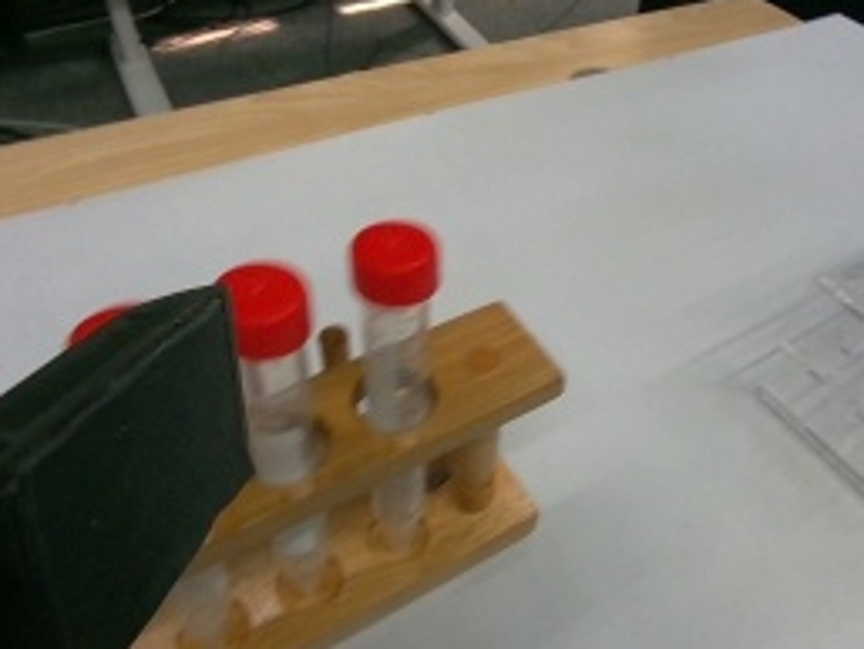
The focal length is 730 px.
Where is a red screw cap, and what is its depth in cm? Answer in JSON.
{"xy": [267, 284], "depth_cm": 15.4}
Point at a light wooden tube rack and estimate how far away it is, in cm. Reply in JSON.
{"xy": [492, 371], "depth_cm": 20.4}
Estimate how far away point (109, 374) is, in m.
0.066
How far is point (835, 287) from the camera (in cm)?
26.7
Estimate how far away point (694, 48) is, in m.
0.601
